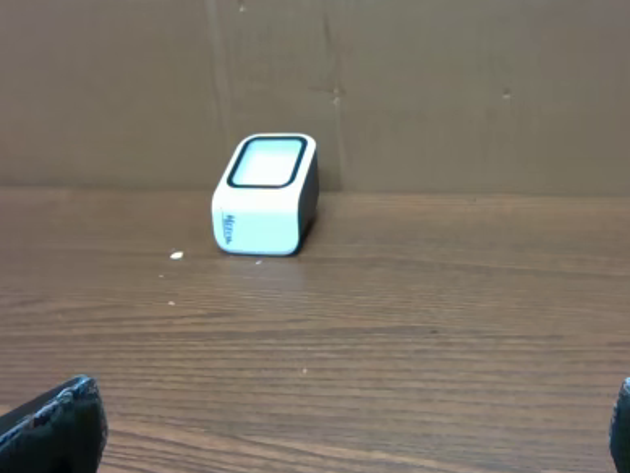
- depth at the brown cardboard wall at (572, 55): 0.524 m
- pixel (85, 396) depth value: 0.094 m
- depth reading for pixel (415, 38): 0.561 m
